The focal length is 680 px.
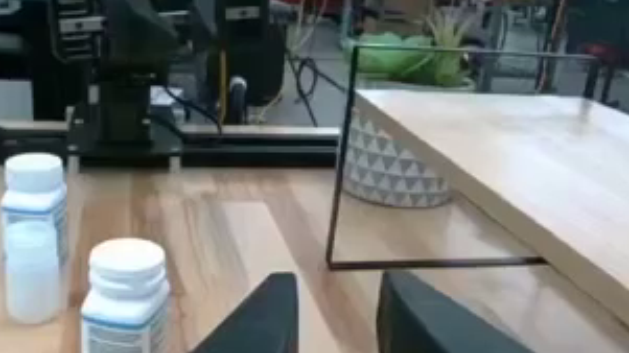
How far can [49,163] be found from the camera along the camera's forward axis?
1.446 ft

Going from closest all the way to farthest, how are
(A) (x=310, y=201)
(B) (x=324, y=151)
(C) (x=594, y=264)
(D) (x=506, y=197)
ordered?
(C) (x=594, y=264)
(D) (x=506, y=197)
(A) (x=310, y=201)
(B) (x=324, y=151)

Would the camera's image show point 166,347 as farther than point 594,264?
Yes

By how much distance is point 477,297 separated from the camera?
0.52 m

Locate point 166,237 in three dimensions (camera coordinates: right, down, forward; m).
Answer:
(-0.130, 0.053, 0.585)

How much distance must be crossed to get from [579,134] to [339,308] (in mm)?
203

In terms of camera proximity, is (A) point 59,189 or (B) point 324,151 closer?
(A) point 59,189

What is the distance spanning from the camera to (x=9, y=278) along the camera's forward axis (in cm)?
43.0

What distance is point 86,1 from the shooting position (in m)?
0.57

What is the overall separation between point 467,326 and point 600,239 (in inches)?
8.47

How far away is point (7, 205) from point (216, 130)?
17.64 inches

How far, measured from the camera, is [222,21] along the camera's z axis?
22.90 inches

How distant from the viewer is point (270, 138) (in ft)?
2.81

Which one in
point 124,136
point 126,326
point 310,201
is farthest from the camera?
point 124,136

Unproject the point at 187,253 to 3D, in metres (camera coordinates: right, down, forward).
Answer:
(-0.107, 0.064, 0.559)

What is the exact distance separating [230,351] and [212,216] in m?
0.57

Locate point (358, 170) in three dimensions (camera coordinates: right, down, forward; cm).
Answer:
(4.2, -0.6, 67.5)

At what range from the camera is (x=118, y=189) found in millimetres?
685

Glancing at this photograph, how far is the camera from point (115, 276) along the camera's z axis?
1.098 ft

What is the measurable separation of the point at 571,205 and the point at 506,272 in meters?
0.27

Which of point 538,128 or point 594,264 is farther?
point 538,128

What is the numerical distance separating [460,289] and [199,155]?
39.3 centimetres

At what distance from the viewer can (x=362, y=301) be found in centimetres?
51.3
